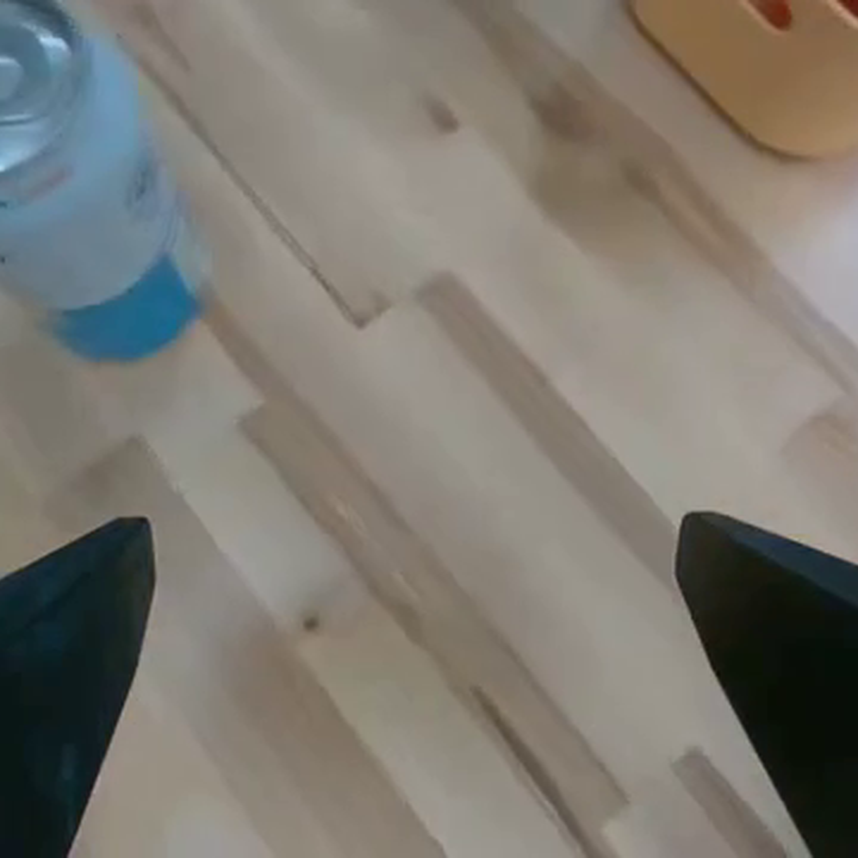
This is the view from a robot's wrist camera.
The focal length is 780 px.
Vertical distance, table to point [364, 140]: 0 cm.
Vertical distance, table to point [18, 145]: 12 cm.
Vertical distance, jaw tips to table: 17 cm.
